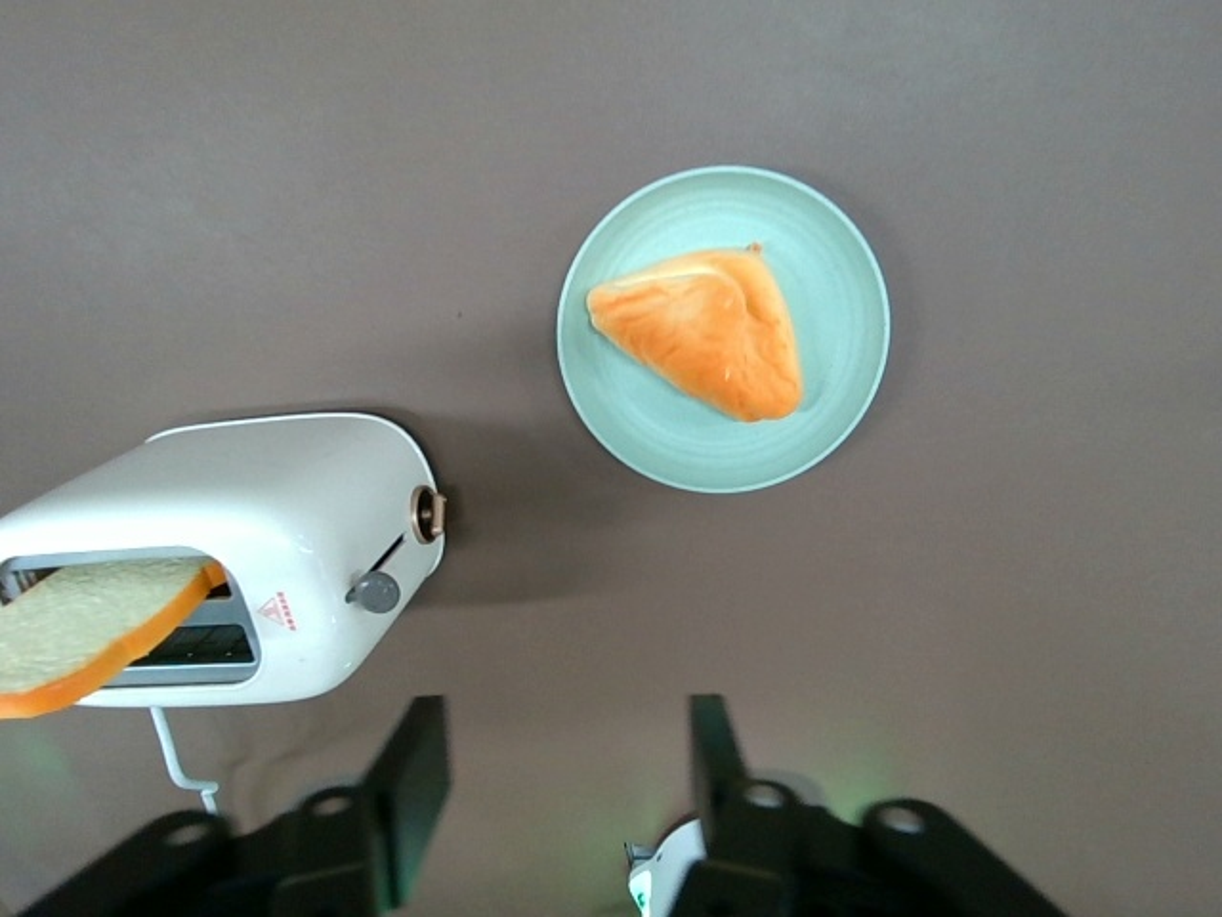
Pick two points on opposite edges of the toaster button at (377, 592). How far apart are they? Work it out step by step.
Physical span ~ 2.4 cm
Opposite edges: (356, 583), (397, 602)
Apparent span = sqrt((397 - 356)**2 + (602 - 583)**2) = 45 px
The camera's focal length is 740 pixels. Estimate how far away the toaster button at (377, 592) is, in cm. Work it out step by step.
Depth = focal length * physical span / apparent span = 740 * 2.4 / 45 = 39.5 cm
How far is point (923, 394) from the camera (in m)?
0.467
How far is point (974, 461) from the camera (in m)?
0.479
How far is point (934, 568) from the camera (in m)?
0.510
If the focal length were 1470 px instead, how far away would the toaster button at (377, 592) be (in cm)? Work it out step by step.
Depth = focal length * physical span / apparent span = 1470 * 2.4 / 45 = 78.4 cm
